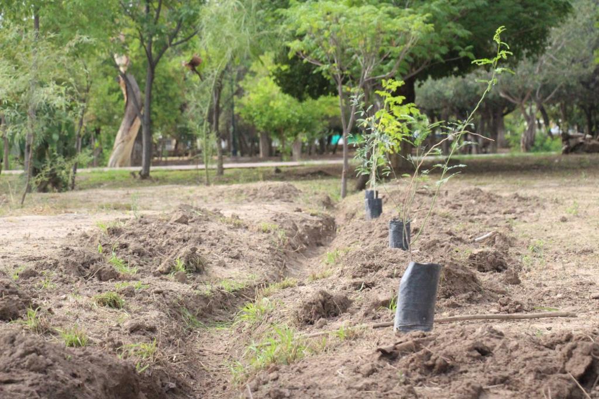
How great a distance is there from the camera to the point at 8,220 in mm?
9227

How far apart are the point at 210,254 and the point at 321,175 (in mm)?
12933

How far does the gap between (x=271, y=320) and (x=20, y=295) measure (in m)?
1.78

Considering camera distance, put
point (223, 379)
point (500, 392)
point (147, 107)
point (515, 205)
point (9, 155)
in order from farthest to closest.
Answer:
point (9, 155) → point (147, 107) → point (515, 205) → point (223, 379) → point (500, 392)

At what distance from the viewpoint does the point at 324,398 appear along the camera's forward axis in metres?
3.73

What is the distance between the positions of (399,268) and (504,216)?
4.30 meters

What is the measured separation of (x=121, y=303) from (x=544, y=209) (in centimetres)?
699

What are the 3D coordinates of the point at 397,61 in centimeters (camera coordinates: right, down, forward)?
(189, -267, 1447)

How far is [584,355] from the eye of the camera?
12.1 feet

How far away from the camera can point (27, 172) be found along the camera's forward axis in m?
12.4

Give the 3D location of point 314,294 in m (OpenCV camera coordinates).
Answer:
(0.11, 0.69, 5.43)

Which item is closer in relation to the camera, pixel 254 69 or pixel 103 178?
pixel 103 178

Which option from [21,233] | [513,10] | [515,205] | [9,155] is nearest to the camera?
[21,233]

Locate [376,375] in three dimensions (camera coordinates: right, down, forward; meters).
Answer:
(0.40, 0.90, 3.86)

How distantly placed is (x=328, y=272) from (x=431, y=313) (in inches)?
96.2

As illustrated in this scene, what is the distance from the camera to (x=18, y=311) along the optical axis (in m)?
4.92

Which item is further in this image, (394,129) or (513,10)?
(513,10)

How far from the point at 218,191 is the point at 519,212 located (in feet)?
19.4

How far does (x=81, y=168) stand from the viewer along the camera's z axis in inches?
1262

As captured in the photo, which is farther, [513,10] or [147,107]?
[147,107]

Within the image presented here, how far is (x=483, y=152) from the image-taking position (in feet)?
139

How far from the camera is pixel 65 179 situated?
15.2 metres

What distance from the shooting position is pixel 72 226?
8.90 meters
